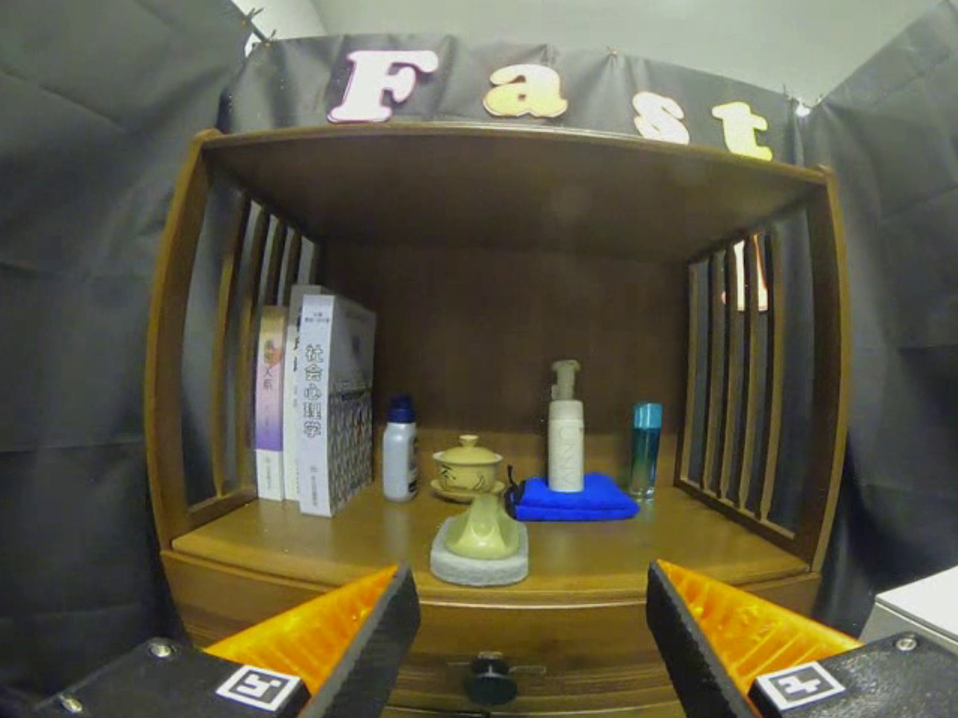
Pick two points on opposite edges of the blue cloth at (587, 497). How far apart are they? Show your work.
Real span ≈ 11.7 cm
Edges: (518, 499), (626, 496)
Span in the image = sqrt((626 - 518)^2 + (499 - 496)^2) = 108 px
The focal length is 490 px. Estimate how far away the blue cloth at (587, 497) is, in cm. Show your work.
Depth = focal length * real span / span in the image = 490 * 11.7 / 108 = 53.1 cm
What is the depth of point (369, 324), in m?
0.569
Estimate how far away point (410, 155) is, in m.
0.358
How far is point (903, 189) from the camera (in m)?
0.864
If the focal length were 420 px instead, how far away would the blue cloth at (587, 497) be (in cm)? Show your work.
Depth = focal length * real span / span in the image = 420 * 11.7 / 108 = 45.5 cm
